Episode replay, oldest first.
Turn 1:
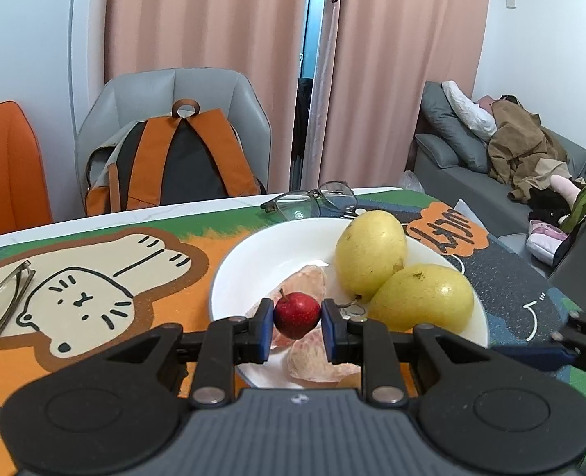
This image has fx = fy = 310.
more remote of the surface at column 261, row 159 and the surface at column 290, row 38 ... the surface at column 290, row 38
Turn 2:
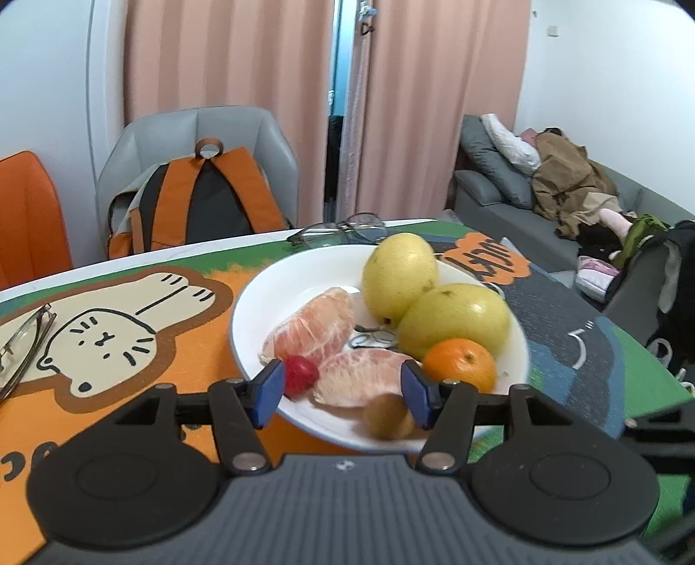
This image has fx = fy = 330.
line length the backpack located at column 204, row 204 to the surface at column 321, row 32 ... 1.11 meters
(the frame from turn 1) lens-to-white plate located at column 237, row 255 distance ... 0.23 meters
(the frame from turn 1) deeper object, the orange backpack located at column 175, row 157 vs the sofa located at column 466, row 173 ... the sofa
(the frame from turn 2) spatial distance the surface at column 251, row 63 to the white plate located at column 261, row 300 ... 1.31 meters
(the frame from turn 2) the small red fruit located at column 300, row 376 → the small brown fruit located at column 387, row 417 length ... 0.05 meters
